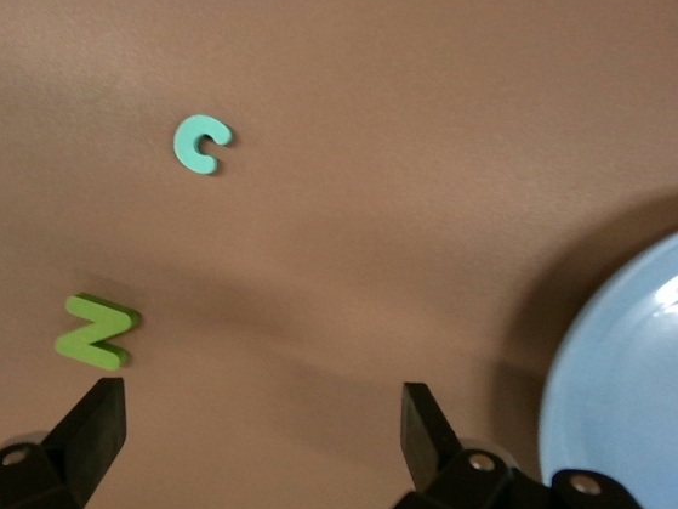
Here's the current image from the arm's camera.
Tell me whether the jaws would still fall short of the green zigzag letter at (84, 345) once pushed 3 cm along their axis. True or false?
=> True
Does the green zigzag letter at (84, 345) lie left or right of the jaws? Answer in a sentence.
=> The green zigzag letter at (84, 345) is positioned to the gripper's left.
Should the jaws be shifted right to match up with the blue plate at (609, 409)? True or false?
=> True
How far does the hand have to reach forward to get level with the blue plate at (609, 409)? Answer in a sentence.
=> The forward offset of the blue plate at (609, 409) from the gripper's fingertips along the gripper's pointing direction is 0.051 m.
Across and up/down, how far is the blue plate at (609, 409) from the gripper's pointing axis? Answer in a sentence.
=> Aligning the claw with the blue plate at (609, 409) in the end effector's frame takes 0.158 m right and 0.028 m down.
